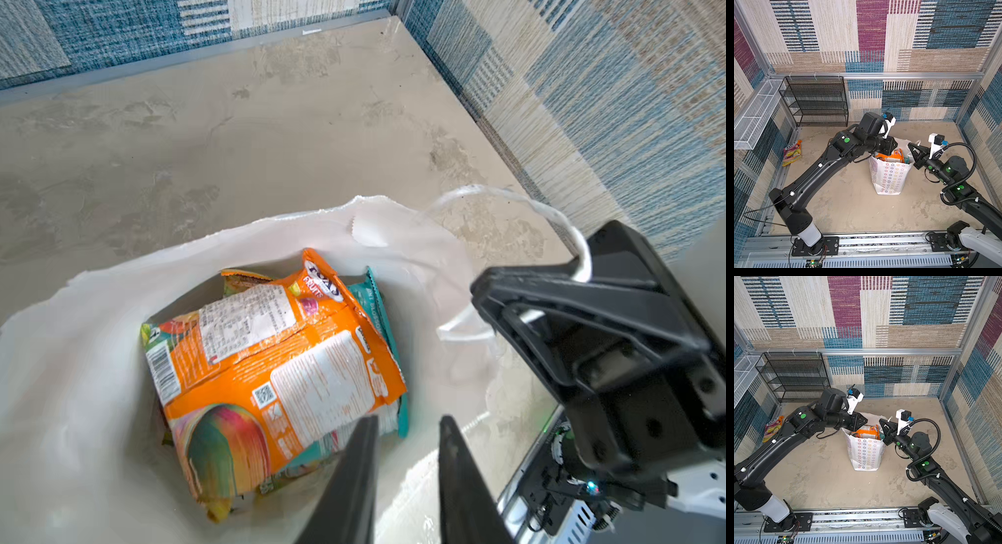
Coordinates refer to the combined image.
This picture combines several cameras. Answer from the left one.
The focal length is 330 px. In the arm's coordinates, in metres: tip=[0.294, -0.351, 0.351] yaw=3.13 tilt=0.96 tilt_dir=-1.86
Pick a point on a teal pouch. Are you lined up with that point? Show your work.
Teal pouch: pixel (377, 308)
Going straight down, the gripper lands at: (322, 423)
Offset right in the image ≈ 0.043 m
Offset up in the image ≈ 0.084 m
Image right, in the arm's axes = (cos(yaw), sin(yaw)) = (cos(3.13), sin(3.13)) = (-1.000, 0.012)
Image up, in the arm's axes = (-sin(yaw), cos(yaw)) = (-0.012, -1.000)
Move = offset right × image right + offset up × image up = 0.043 × (-1.000, 0.012) + 0.084 × (-0.012, -1.000) = (-0.044, -0.083) m
Goal = tip + move = (0.294, -0.351) + (-0.044, -0.083) = (0.250, -0.434) m
Distance to move = √((-0.044)² + (-0.083)²) = 0.094 m
Lined up (within 0.02 m)? 0.094 ≥ 0.02, so no
